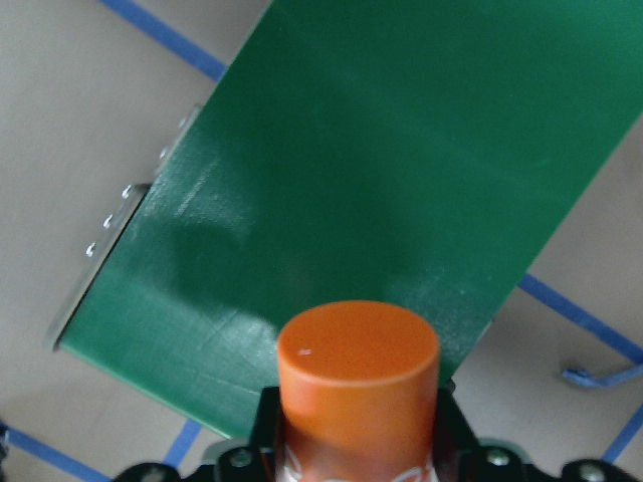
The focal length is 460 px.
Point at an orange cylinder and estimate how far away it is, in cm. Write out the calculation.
Position in the image: (358, 360)
Edge pixels: (280, 391), (436, 391)
Size in the image = 436 - 280 = 156 px
Actual size ~ 4.3 cm
Distance from the camera = focal length * actual size / size in the image = 460 * 4.3 / 156 = 12.7 cm
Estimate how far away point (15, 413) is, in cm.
26.9
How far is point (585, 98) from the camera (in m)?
0.187
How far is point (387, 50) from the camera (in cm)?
18.0
